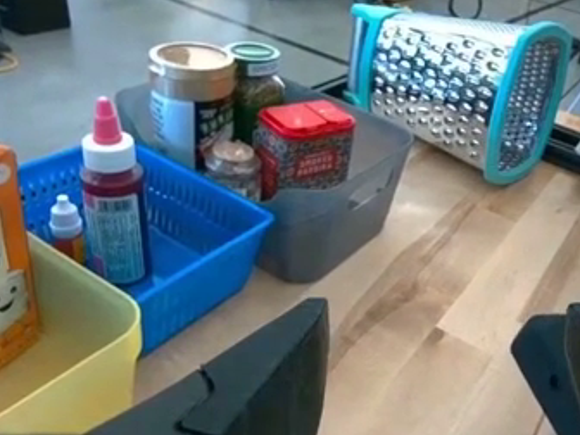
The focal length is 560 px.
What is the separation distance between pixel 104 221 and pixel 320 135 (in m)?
0.16

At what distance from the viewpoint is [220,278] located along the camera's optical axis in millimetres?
354

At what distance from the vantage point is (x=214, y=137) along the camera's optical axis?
0.43 metres

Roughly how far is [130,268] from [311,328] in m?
0.30

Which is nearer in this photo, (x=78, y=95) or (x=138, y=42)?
(x=78, y=95)

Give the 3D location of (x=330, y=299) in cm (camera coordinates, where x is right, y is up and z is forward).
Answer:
(2.9, -5.7, 38.7)

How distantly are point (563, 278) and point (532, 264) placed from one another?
0.088ft

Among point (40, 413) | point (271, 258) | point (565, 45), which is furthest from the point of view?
point (565, 45)

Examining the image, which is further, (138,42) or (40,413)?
(138,42)

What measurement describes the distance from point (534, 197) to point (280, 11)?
3.54 m

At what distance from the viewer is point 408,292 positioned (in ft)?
1.30

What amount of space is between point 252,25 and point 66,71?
1.20 metres

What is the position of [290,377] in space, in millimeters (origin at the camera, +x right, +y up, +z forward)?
(0, -23, 82)

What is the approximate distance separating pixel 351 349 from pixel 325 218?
86 mm

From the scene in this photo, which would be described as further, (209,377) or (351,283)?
(351,283)

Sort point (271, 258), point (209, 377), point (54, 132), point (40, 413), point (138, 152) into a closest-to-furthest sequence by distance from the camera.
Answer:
point (209, 377) < point (40, 413) < point (271, 258) < point (138, 152) < point (54, 132)

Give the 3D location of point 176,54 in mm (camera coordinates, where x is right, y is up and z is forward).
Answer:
(-78, 117, 427)

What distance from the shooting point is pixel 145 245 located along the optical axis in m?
0.38

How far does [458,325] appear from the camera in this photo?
0.37m

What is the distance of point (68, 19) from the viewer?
10.401ft

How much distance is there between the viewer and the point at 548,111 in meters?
0.53

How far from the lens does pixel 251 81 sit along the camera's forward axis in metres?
0.45

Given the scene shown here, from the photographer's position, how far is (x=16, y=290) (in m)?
0.31
